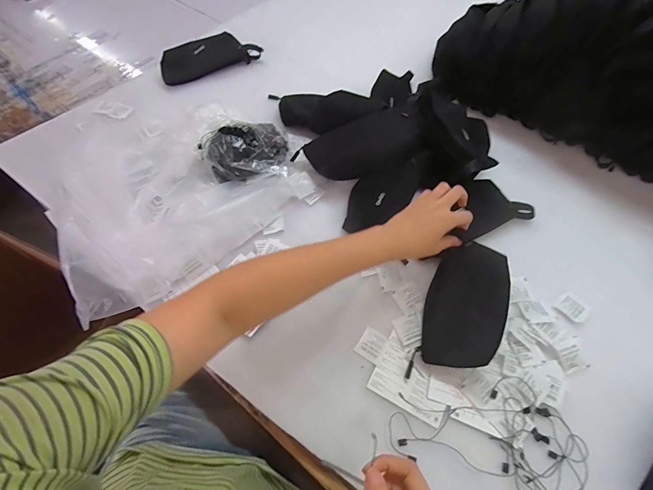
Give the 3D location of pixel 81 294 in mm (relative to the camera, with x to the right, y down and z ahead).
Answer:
(-338, 68, 480)

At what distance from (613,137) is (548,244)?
249 mm

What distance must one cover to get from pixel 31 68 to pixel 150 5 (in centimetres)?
41.7

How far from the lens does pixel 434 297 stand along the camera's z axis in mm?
505

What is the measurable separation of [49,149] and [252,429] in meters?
0.64

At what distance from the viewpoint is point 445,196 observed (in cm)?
46.4

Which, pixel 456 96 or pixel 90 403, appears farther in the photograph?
pixel 456 96

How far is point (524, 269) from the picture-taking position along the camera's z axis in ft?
1.76

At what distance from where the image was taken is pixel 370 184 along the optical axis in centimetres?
59.2

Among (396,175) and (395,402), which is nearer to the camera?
(395,402)

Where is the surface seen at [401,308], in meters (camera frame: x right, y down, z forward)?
(0.110, 0.094, 0.507)

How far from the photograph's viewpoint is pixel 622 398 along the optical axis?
44.2 centimetres

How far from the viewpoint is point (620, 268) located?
52.8 cm

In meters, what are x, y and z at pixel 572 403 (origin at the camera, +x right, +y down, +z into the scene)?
(0.319, 0.205, 0.443)

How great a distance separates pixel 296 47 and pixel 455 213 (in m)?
0.77

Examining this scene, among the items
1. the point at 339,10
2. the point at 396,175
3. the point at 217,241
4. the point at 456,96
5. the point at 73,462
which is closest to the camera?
the point at 73,462

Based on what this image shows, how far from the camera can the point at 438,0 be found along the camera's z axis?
1.06 metres

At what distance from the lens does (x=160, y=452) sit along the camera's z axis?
0.43 metres

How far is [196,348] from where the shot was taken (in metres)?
0.31

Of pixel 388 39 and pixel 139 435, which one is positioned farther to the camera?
pixel 388 39

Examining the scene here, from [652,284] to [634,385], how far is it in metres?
0.17

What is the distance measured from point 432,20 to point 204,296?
1160mm

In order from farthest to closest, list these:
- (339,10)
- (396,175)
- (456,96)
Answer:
1. (339,10)
2. (456,96)
3. (396,175)
